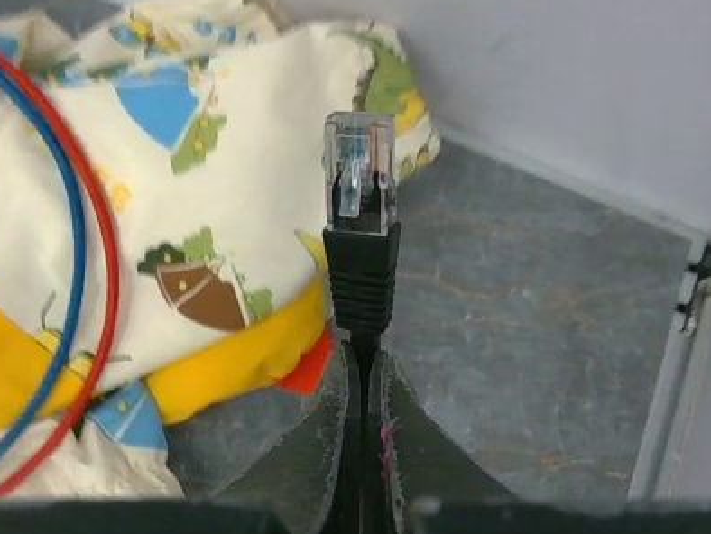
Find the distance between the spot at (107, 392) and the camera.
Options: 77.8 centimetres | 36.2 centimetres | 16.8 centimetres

36.2 centimetres

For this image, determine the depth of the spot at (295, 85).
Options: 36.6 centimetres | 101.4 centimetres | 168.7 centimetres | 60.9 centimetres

36.6 centimetres

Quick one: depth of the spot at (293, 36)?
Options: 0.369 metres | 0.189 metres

0.369 metres

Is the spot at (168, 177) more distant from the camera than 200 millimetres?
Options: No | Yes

Yes

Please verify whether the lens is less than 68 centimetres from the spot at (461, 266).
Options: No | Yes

Yes

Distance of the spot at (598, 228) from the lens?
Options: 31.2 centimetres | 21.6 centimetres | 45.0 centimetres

45.0 centimetres

